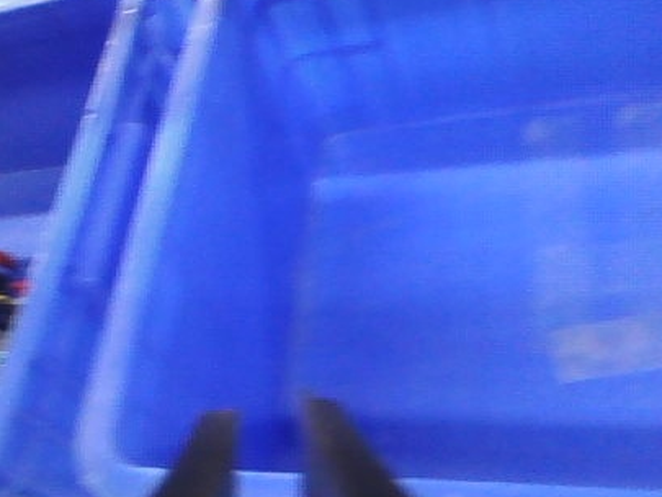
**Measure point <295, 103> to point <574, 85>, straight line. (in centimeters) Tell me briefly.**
About 17.3cm.

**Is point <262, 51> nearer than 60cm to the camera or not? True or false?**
True.

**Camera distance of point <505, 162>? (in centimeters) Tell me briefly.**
Close to 52.2cm.

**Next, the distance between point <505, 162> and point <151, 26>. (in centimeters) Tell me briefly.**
About 23.6cm, straight-line.

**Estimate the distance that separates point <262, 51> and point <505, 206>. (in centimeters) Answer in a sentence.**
I'd say 17.7cm.

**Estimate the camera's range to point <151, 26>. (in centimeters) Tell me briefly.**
Roughly 47.6cm.

